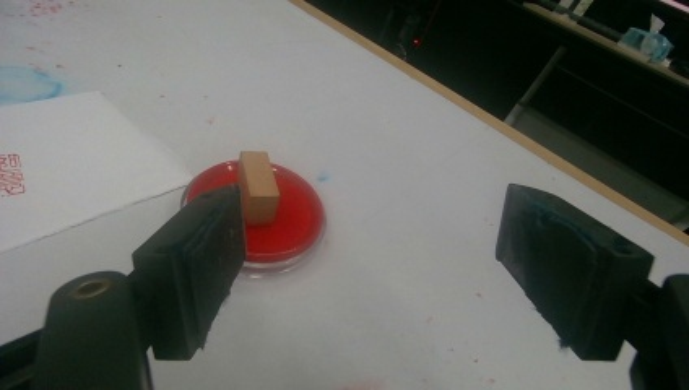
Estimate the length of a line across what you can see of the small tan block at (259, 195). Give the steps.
Physical size ≈ 4.0 cm
Opposite edges: (259, 151), (259, 225)
Size in pixels = 225 - 151 = 74 px
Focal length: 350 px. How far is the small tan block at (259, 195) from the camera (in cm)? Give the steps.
Depth = focal length · physical size / size in pixels = 350 · 4.0 / 74 = 18.9 cm
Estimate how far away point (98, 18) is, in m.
0.324
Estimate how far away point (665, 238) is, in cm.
37.6
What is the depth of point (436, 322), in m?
0.198
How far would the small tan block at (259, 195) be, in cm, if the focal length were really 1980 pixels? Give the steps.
Depth = focal length · physical size / size in pixels = 1980 · 4.0 / 74 = 107.0 cm
